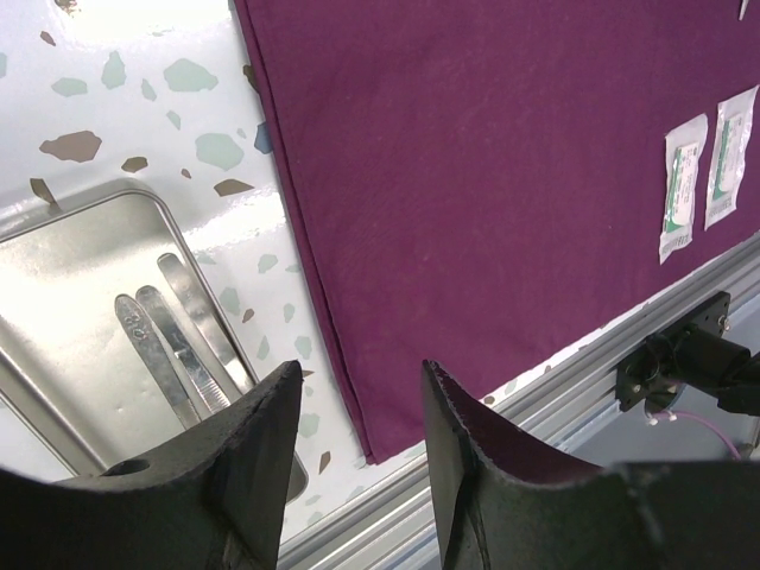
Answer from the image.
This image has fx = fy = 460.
<question>Which of the purple cloth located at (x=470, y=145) and the shiny rectangular steel tray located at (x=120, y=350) sits nearer to my fingertips?</question>
<answer>the shiny rectangular steel tray</answer>
